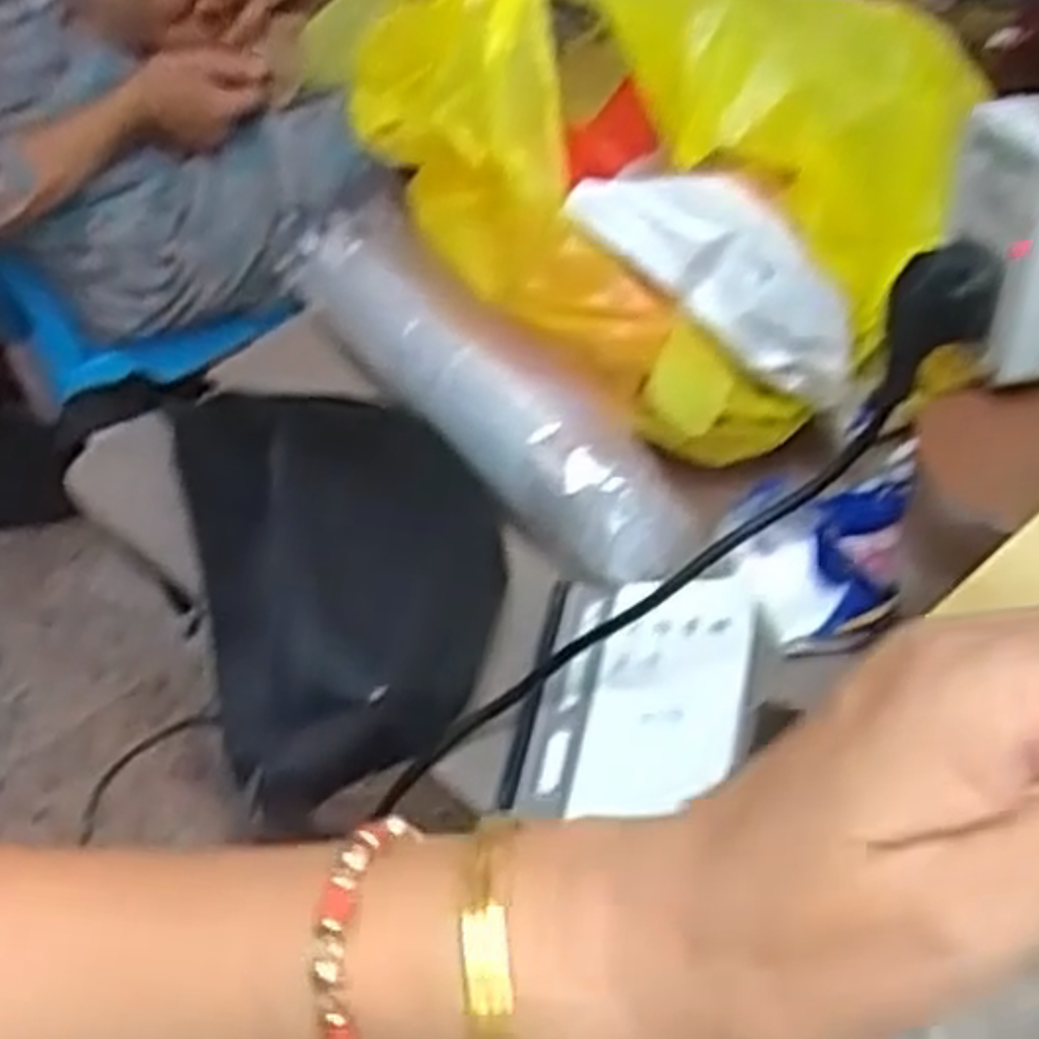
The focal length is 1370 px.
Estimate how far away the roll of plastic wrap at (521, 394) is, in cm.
71.1
